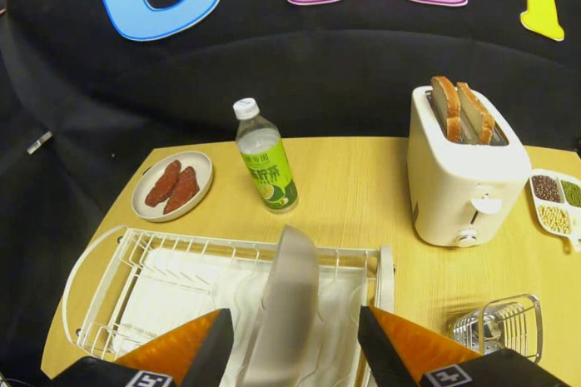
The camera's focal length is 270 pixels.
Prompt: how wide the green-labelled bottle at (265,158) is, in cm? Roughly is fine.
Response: 6

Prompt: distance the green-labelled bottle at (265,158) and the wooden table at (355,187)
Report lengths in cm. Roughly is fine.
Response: 18

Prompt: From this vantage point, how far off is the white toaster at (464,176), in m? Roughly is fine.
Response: 0.23

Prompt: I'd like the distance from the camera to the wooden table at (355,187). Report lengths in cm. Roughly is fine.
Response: 45

